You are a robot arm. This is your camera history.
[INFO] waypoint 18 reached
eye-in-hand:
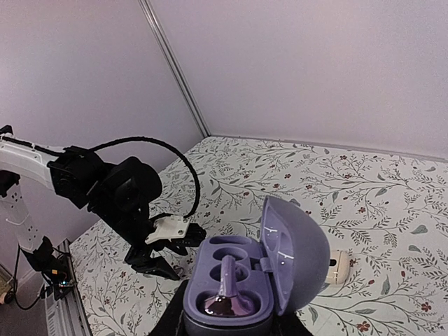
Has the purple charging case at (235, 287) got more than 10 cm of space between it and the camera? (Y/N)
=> N
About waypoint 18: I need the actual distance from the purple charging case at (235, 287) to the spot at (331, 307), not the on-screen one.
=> 29.2 cm
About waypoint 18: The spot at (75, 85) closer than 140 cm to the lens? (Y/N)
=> Y
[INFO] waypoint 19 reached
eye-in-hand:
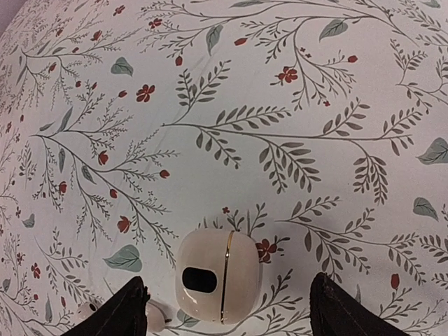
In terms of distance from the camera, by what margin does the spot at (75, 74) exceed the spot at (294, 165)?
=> 6.9 cm
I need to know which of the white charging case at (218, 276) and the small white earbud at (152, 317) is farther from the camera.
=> The small white earbud
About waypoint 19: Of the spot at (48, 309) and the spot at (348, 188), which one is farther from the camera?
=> The spot at (48, 309)
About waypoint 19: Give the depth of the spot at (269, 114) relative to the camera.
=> 14.7 cm
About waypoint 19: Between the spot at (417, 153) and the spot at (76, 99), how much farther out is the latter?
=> 7.6 cm
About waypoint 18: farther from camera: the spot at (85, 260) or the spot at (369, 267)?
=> The spot at (85, 260)
